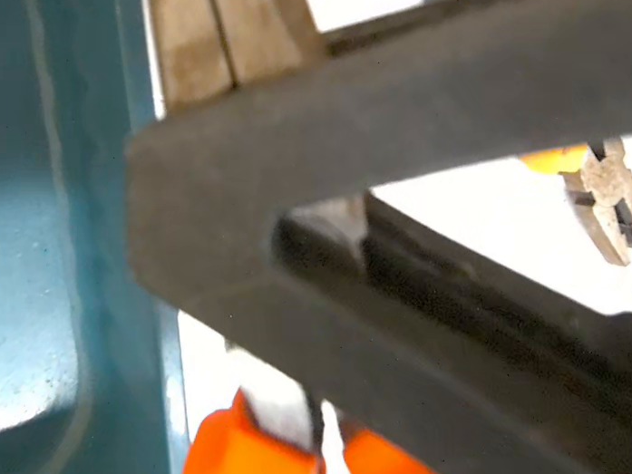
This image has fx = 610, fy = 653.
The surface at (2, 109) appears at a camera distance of 16.1 centimeters.
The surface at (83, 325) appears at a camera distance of 18.1 centimeters.
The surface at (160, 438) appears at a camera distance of 14.5 centimeters.
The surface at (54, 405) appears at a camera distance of 18.3 centimeters.
